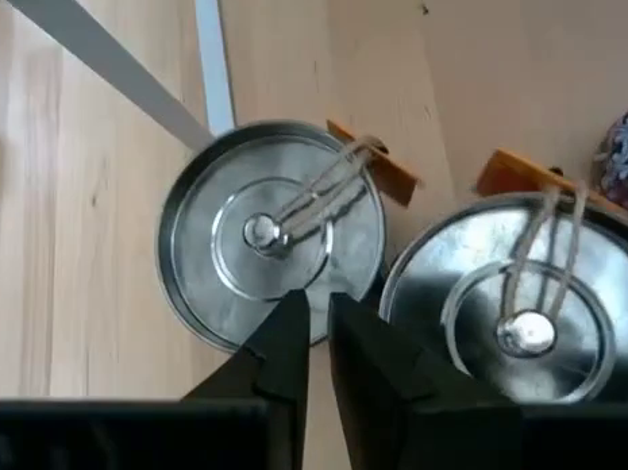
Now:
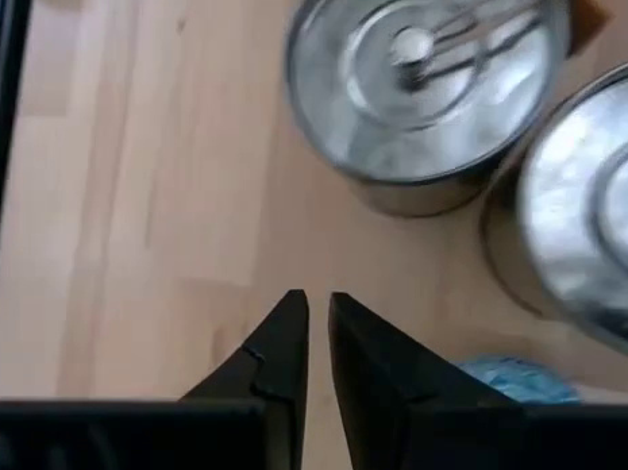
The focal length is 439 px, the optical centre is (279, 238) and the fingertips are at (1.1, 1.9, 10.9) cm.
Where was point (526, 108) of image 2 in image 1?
[372, 264]
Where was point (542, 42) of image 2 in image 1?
[370, 207]
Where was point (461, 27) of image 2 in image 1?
[304, 202]
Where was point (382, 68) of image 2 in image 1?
[245, 248]
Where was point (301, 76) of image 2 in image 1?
[177, 270]
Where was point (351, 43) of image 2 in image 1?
[215, 229]
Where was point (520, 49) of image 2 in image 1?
[355, 214]
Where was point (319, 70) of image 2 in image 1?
[190, 259]
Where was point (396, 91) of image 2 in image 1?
[259, 266]
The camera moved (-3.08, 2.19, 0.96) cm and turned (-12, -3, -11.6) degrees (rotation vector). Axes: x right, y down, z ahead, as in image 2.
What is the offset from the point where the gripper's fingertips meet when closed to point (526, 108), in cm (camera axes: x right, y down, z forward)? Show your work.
In image 1: (372, 264)
Lens distortion: small
With the camera's turn undone = (372, 264) rotated by (12, 3, 11.6) degrees = (399, 193)
Shift in x = 399 - 526 = -127 px
Pixels from centre = 399 - 279 = 120 px
Depth = (focal length * move right - pixels from centre * move ahead) / shift = (439 * (-3.08) - 120 * 0.96) / (-127) = (-1352.12 - 115.2) / (-127) = -1467.32 / (-127) = 11.6 cm
Right of the camera = (x - centre x) * depth / focal length = (526 - 279) * 11.6 / 439 = 6.5 cm
Down from the camera = (y - centre y) * depth / focal length = (108 - 238) * 11.6 / 439 = -3.4 cm
From the fingertips = (right, down, depth) - fingertips = (6.5, -3.4, 11.6) - (1.1, 1.9, 10.9) = (5.4, -5.3, 0.7) cm
If I closed now, would that point be between the fingertips? no
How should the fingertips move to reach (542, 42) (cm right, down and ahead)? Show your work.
In image 1: (370, 207)
Lens distortion: small
With the camera's turn undone = (370, 207) rotated by (12, 3, 11.6) degrees = (412, 134)
Shift in x = 412 - 542 = -130 px
Pixels from centre = 412 - 279 = 133 px
Depth = (focal length * move right - pixels from centre * move ahead) / shift = (439 * (-3.08) - 133 * 0.96) / (-130) = (-1352.12 - 127.68) / (-130) = -1479.8 / (-130) = 11.4 cm
Right of the camera = (x - centre x) * depth / focal length = (542 - 279) * 11.4 / 439 = 6.8 cm
Down from the camera = (y - centre y) * depth / focal length = (42 - 238) * 11.4 / 439 = -5.1 cm
From the fingertips = (right, down, depth) - fingertips = (6.8, -5.1, 11.4) - (1.1, 1.9, 10.9) = (5.7, -7.0, 0.5) cm
If I closed now, would that point be between the fingertips? no
